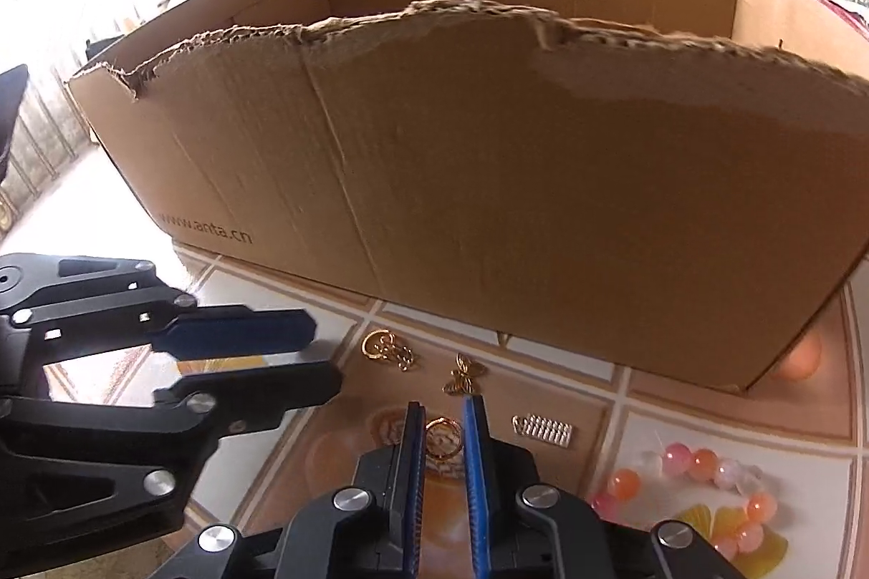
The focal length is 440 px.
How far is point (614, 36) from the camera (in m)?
0.061
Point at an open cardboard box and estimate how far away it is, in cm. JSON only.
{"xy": [518, 179], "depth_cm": 9.6}
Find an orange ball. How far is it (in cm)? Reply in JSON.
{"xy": [804, 365], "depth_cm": 12.1}
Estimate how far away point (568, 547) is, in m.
0.065
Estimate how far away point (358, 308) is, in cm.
17.3
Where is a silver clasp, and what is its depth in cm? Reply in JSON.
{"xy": [543, 429], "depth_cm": 13.3}
